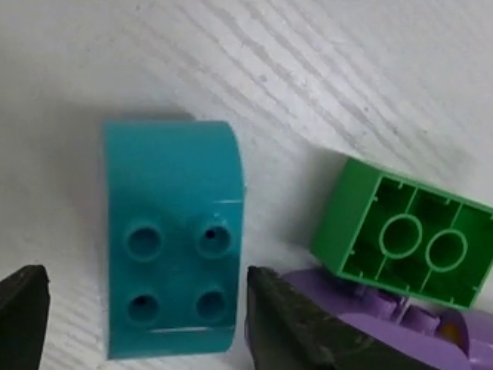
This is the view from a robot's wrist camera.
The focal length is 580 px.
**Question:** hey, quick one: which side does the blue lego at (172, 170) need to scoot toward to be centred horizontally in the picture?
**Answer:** right

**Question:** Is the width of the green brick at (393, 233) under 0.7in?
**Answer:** no

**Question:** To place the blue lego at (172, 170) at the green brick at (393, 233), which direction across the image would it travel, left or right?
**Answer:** right

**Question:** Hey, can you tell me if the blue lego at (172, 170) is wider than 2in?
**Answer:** no

